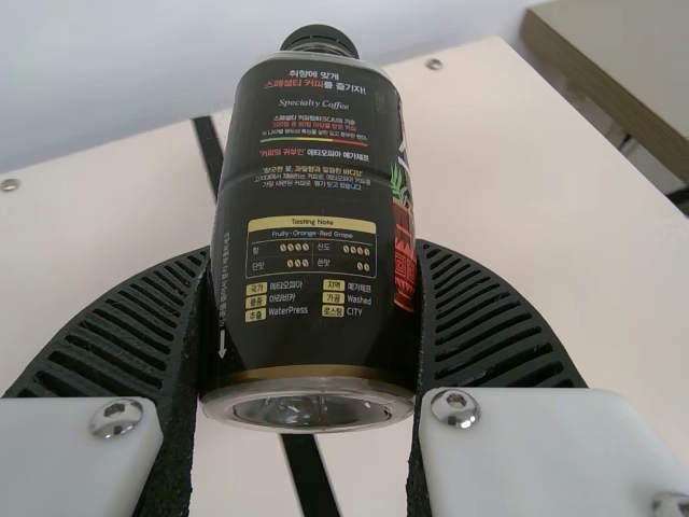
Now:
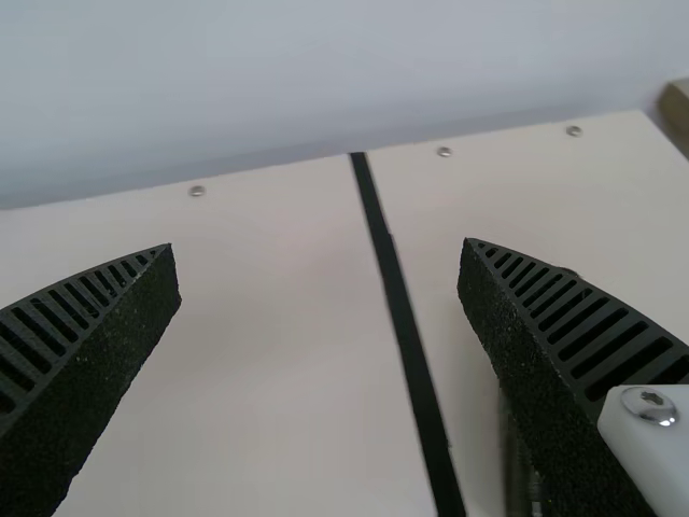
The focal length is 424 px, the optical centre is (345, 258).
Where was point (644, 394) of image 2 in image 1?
on the gripper
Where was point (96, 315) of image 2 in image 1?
on the gripper
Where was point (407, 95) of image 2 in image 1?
[252, 45]
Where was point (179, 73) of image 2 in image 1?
out of view
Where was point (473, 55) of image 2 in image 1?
out of view
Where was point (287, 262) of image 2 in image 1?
[121, 250]
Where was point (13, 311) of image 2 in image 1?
on the gripper
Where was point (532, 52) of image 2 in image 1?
out of view
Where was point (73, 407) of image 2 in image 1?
on the gripper
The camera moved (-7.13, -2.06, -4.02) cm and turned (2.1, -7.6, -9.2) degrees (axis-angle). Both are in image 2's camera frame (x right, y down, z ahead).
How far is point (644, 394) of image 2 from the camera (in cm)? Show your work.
In image 1: it moves with the camera, so can't triangulate
Estimated depth ≈ 6.1 cm
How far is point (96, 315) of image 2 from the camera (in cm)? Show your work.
In image 1: it moves with the camera, so can't triangulate
Estimated depth ≈ 8.7 cm
